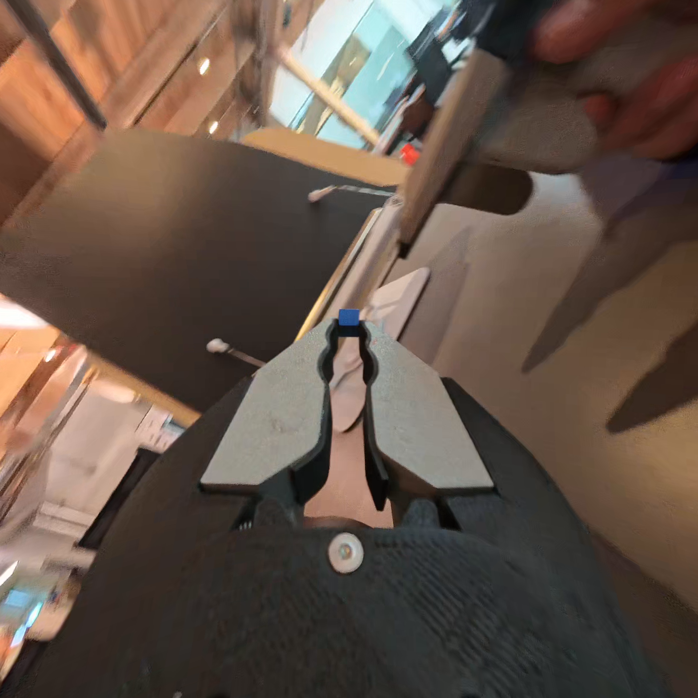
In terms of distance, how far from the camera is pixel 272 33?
447.0 centimetres

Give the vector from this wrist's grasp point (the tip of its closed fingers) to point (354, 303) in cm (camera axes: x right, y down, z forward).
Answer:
(0.5, -2.6, 11.0)

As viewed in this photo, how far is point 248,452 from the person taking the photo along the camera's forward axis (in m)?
0.071

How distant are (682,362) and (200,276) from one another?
1.120 ft

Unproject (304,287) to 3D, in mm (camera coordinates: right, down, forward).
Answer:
(-43, -59, 279)

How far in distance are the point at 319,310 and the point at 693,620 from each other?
246 mm

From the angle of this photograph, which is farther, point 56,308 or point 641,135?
point 56,308

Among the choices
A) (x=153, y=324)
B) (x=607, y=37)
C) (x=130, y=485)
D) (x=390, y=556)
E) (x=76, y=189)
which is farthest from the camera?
(x=130, y=485)

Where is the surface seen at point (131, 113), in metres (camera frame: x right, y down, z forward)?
(-2.446, -2.650, 3.297)

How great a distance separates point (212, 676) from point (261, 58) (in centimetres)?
689.2

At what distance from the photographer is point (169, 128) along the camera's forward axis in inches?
174.40

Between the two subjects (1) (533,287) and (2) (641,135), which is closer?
(2) (641,135)

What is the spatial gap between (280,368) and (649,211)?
212mm

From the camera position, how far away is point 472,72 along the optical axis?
4.01 inches

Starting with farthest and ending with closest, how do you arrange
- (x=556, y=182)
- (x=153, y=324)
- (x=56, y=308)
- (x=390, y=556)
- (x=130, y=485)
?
(x=130, y=485)
(x=56, y=308)
(x=153, y=324)
(x=556, y=182)
(x=390, y=556)

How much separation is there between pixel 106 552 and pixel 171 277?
0.301 meters

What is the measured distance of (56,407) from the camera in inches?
171.80

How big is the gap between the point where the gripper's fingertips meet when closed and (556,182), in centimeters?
22.8

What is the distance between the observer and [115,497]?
4.260ft

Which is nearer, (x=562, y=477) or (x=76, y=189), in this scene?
(x=562, y=477)

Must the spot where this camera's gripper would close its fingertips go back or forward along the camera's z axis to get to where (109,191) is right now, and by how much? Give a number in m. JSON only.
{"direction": "forward", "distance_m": 0.217}

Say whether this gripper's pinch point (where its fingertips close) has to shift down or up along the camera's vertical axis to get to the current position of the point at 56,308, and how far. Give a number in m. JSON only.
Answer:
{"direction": "up", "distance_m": 0.027}

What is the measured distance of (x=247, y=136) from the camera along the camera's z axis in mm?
360

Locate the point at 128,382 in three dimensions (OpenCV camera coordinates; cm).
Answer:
(-19.7, 3.0, 26.2)

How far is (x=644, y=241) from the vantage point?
0.152 metres

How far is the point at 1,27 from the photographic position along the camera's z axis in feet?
6.554
